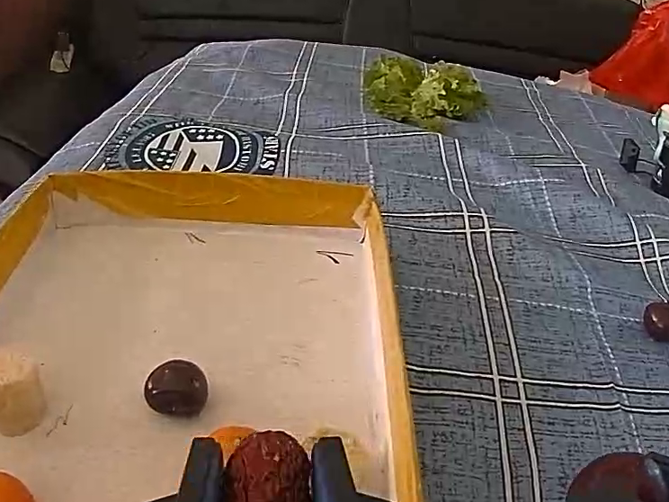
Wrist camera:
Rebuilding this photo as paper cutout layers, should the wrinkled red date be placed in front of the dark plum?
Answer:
Yes
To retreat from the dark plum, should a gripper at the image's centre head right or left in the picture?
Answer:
Right
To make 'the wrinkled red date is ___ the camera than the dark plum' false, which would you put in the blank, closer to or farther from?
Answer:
Farther from
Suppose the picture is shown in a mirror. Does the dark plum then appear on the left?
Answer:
No
